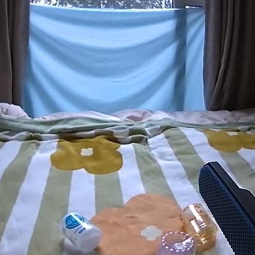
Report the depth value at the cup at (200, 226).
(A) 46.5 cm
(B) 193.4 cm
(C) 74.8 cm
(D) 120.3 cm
(A)
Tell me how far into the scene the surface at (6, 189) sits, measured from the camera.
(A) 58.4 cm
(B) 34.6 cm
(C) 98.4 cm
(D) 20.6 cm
(A)
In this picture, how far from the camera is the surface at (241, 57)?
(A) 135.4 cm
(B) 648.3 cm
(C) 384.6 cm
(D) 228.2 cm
(A)
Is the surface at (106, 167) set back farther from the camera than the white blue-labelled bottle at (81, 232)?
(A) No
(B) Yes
(B)
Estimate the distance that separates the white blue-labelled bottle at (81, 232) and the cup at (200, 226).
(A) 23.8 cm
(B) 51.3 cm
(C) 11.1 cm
(A)
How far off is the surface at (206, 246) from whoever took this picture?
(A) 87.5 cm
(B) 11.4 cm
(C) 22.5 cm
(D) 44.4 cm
(D)
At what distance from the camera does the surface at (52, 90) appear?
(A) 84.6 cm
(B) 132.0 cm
(B)
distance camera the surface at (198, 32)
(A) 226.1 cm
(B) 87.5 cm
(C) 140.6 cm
(C)
